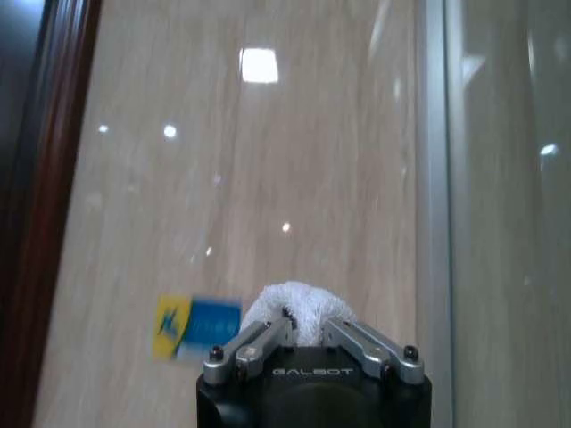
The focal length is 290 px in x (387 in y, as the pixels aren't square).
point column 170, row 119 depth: 41.8 cm
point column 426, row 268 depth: 33.9 cm
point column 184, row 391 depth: 35.6 cm
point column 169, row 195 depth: 40.0 cm
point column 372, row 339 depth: 15.4 cm
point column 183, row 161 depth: 40.6 cm
